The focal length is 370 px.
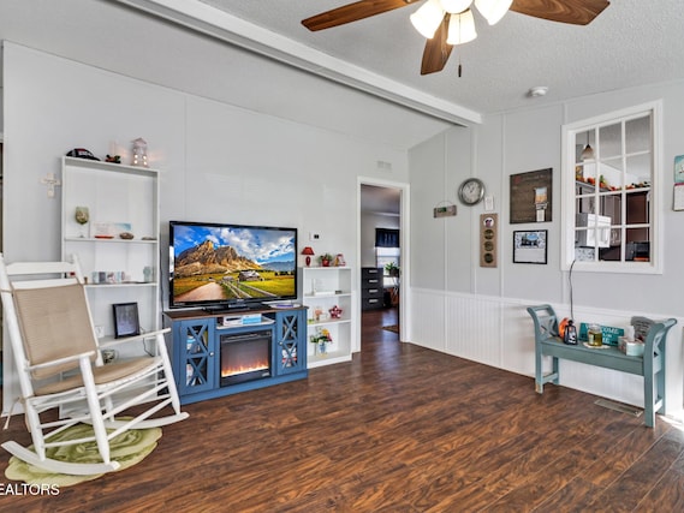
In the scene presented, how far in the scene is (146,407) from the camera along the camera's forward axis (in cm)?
282

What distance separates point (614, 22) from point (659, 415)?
9.23 ft

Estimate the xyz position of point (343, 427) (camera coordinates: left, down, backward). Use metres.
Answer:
(-0.01, 1.18, -2.54)

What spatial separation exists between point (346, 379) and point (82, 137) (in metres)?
3.06

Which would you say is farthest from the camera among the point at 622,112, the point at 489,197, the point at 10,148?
the point at 489,197

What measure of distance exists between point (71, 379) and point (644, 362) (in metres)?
3.84

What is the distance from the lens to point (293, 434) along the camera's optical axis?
2430 mm

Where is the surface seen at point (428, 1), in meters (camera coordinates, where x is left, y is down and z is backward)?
(-0.42, -1.23, -1.78)

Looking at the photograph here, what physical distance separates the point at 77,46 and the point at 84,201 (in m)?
1.14

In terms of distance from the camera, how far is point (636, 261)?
314 cm

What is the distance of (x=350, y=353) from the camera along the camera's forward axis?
4163mm

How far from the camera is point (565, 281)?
3.45 metres

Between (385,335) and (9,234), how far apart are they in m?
4.31

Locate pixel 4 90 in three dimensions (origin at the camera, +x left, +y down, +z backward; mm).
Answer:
(2442, -1199, -2605)

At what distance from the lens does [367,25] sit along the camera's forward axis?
2554 millimetres

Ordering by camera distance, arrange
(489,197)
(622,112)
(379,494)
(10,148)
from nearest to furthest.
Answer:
(379,494)
(10,148)
(622,112)
(489,197)

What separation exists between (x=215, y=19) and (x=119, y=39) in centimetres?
82

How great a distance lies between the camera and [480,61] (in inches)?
116

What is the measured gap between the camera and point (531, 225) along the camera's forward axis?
145 inches

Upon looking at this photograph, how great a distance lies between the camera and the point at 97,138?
2.95 meters

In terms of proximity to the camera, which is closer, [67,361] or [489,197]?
[67,361]

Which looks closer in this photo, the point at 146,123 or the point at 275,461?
the point at 275,461
